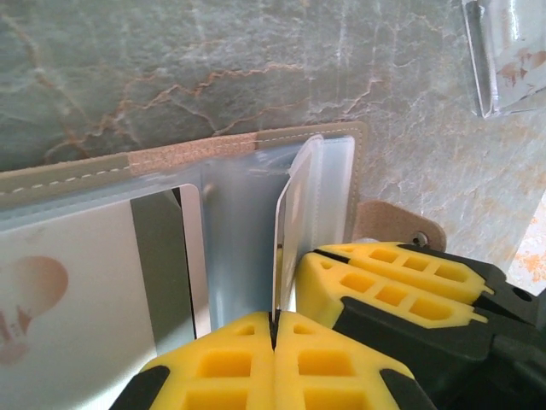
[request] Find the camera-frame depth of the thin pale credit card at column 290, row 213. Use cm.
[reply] 12 cm
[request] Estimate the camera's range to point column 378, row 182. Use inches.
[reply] 7 in
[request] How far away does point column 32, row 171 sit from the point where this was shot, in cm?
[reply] 7 cm
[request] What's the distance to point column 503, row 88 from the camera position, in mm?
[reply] 210 mm
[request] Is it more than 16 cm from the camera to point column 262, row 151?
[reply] no
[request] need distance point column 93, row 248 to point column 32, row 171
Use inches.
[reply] 1 in
